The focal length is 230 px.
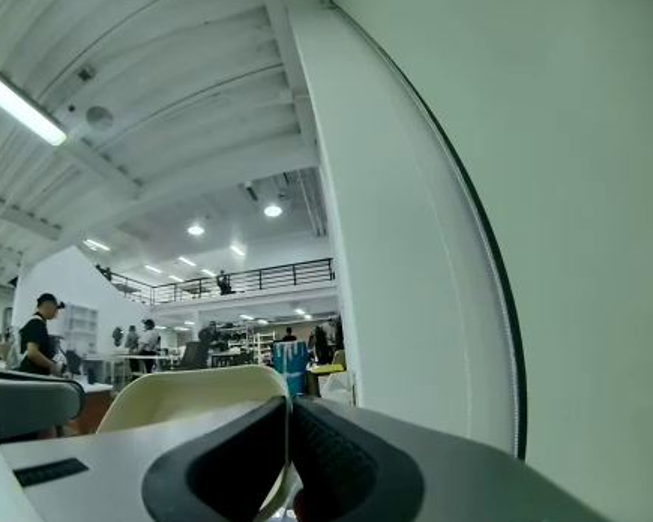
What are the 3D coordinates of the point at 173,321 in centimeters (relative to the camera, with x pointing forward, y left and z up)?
(397.0, 322.3, -126.8)

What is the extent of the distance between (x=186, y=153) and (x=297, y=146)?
1.070 m

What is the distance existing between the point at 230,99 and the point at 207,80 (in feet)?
0.777

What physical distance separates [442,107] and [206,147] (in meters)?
2.123

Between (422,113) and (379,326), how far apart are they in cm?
44.6

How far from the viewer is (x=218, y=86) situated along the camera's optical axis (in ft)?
4.376

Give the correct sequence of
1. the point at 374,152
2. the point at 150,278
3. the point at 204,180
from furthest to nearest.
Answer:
the point at 150,278
the point at 204,180
the point at 374,152

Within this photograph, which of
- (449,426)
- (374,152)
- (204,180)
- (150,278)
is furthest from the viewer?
(150,278)

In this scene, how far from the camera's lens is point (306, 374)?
2.704 meters

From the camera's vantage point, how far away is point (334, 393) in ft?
4.604

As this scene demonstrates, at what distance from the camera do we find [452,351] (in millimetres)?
288

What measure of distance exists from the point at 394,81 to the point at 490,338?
59.3 centimetres

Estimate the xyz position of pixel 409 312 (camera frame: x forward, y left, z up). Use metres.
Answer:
(0.311, -0.119, -0.072)

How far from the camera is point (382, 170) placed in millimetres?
395

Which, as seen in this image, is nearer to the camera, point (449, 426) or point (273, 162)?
point (449, 426)

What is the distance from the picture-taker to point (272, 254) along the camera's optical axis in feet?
14.876

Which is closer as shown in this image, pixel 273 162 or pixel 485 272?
pixel 485 272

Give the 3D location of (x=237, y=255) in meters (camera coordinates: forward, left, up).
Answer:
(4.479, 1.853, 0.128)

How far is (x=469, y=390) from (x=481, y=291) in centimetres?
14.4

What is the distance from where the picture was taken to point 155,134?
1.507 meters

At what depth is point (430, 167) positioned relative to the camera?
39.1 centimetres

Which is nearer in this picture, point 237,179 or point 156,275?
point 237,179

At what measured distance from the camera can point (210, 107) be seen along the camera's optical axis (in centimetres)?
148.4
